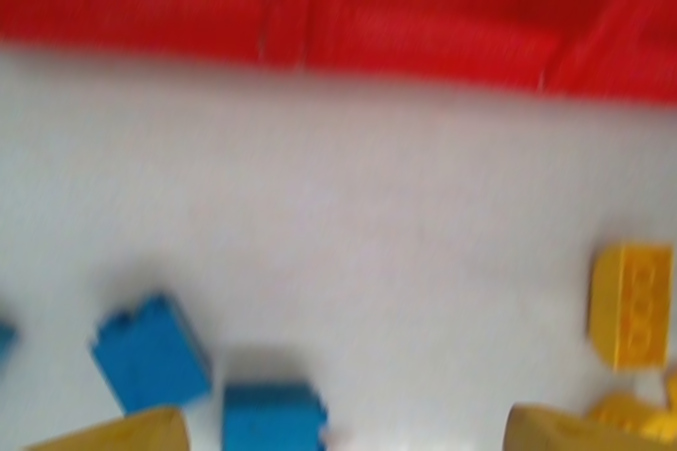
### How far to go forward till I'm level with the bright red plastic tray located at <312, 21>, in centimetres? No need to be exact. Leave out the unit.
12

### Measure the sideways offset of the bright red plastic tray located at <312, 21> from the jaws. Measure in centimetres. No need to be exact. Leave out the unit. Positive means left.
+1

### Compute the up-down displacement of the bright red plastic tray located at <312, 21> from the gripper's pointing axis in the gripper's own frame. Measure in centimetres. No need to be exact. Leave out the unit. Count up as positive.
+7

